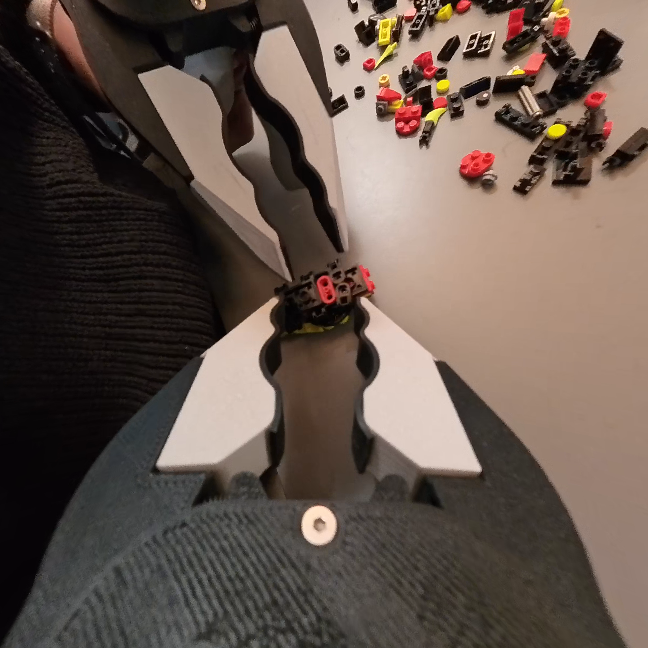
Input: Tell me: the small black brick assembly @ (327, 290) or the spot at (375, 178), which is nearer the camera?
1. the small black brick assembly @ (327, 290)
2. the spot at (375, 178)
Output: 1.
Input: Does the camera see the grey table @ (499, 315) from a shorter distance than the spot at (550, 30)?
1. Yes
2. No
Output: 1.
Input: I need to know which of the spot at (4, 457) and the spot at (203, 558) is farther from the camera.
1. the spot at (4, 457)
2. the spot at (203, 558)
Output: 1.
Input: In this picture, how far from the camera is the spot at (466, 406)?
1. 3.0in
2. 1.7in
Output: 1.
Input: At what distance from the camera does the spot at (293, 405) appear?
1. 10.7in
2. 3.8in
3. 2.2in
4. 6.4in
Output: 4.
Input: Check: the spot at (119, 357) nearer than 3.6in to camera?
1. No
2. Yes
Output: 1.
